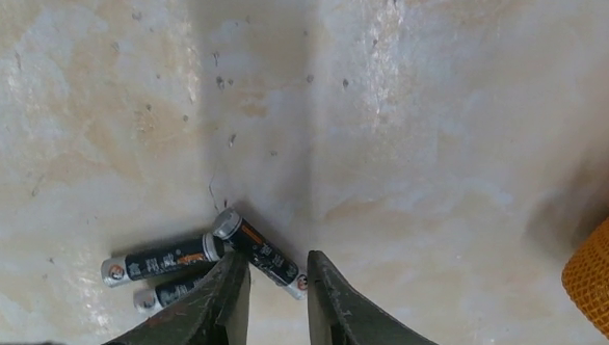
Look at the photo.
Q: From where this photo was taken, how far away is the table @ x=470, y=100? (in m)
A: About 0.134m.
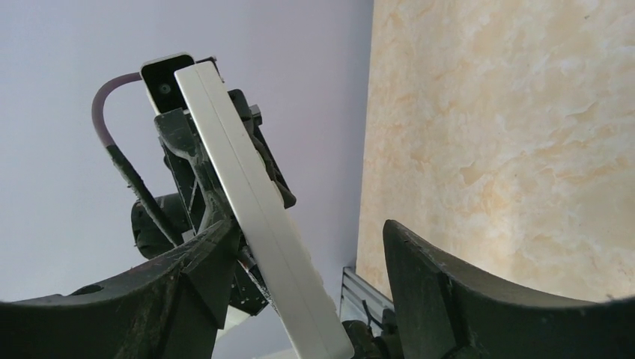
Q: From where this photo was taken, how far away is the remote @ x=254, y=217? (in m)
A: About 0.128m.
